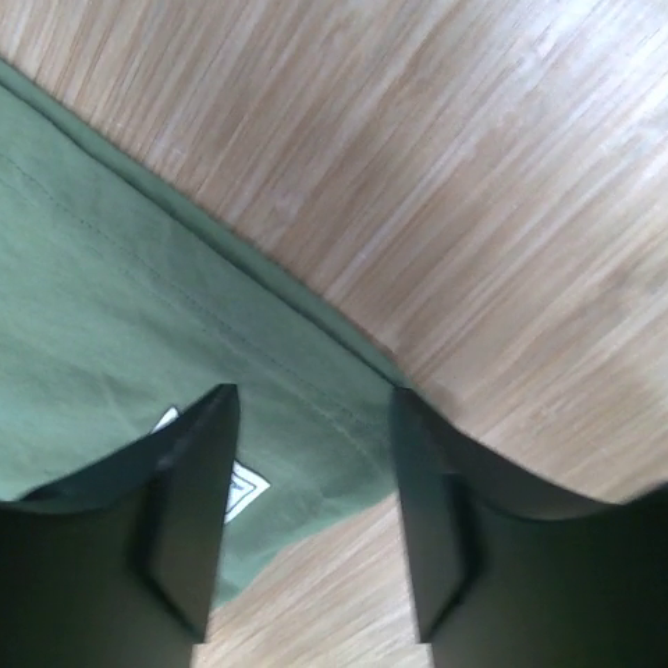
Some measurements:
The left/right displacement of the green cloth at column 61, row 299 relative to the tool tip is seven centimetres to the left.
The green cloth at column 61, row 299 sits sixteen centimetres from the camera.
